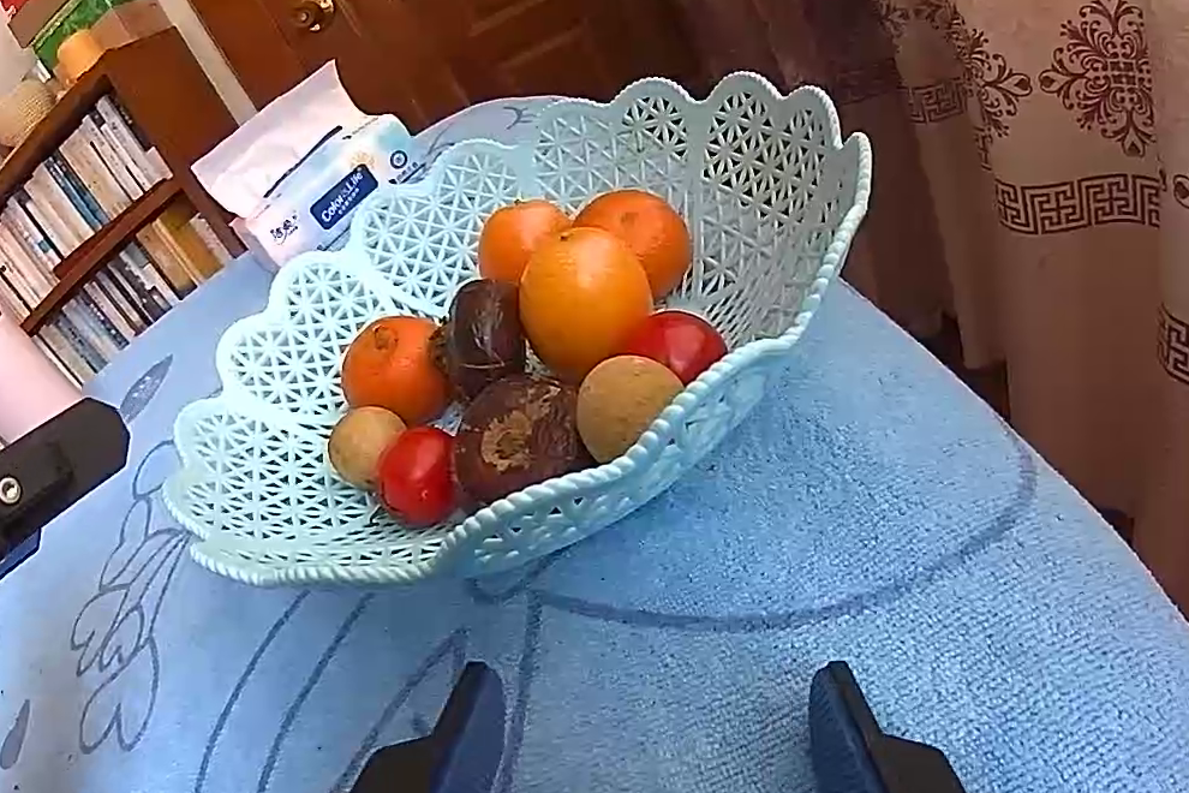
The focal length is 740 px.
If only the left half of the picture were blacked out, would the red fruit at (414, 470) be mostly blacked out too?
Yes.

If the red fruit at (414, 470) were pushed straight away from the bookshelf at (154, 79), which way would it move from the camera's view, left or right?
Right.

Suppose you list the objects from nearest to farthest relative to the camera. Is the orange fruit at (581, 296) listed later than the bookshelf at (154, 79)?
No.

Someone faces the lens and wants the bookshelf at (154, 79). Starting from the orange fruit at (581, 296), which way should they reach, their right or left?
Right.

